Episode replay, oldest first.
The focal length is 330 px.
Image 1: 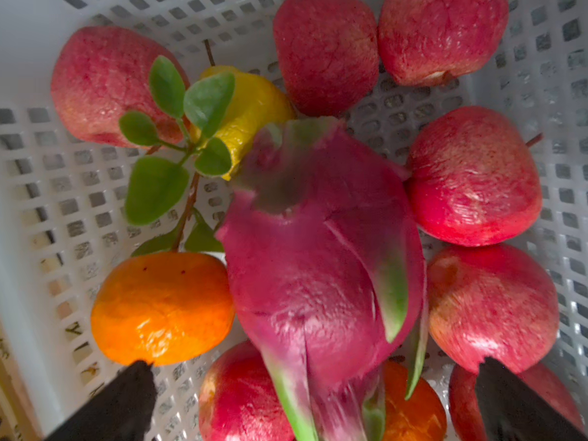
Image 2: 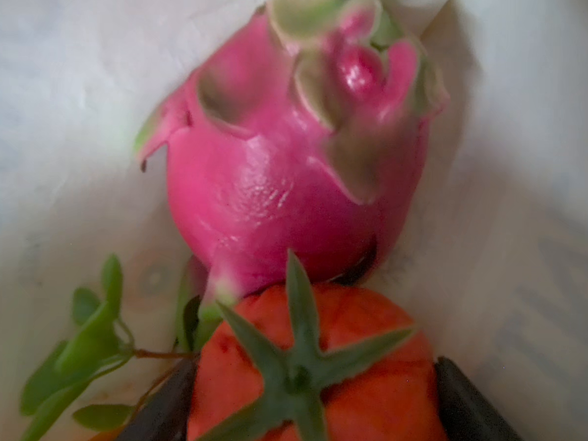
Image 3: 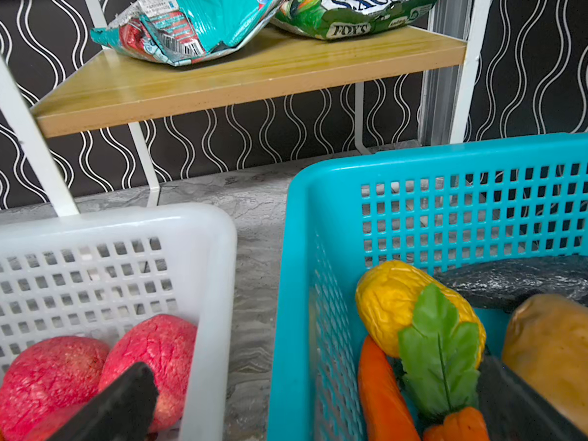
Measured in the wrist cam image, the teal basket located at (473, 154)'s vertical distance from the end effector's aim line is 0.7 cm up.
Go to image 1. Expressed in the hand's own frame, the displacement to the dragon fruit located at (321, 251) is 0.3 cm right, 1.8 cm up and 3.2 cm forward.
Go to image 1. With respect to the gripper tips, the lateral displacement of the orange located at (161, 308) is 6.4 cm left.
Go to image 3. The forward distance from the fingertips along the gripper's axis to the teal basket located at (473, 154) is 14.8 cm.
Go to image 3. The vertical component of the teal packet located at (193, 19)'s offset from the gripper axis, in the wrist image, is 8.4 cm up.
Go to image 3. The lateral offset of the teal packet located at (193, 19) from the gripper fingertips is 8.9 cm left.
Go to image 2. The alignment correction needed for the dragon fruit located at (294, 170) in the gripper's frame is 0.4 cm left and 5.7 cm up.
